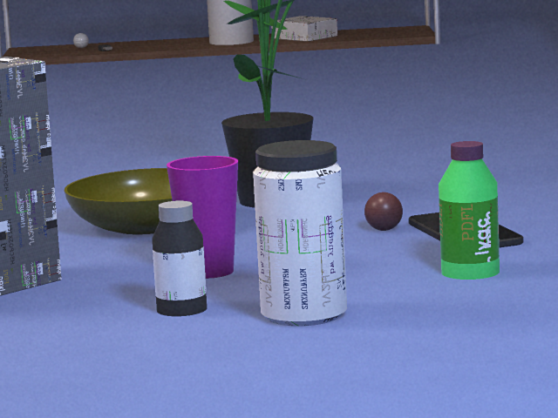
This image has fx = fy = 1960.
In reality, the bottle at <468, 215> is five centimetres wide.
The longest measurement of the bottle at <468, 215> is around thirteen centimetres.
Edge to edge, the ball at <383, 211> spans four centimetres.
